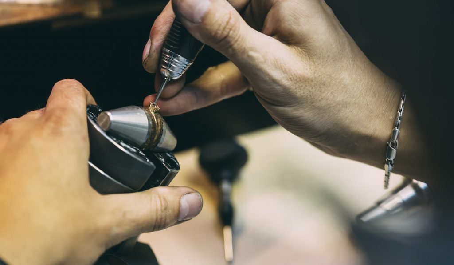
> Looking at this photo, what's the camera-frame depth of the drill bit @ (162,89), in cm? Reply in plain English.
28.0 centimetres.
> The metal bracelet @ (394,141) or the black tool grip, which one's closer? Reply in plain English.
It's the black tool grip.
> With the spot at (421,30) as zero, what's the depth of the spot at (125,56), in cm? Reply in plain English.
About 8.1 centimetres further away.
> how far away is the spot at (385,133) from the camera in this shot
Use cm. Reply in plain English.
It's 30.1 centimetres away.
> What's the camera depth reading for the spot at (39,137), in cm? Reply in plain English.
Close to 21.9 centimetres.
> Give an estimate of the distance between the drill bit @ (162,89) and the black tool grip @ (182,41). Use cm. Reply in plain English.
About 3.4 centimetres apart.
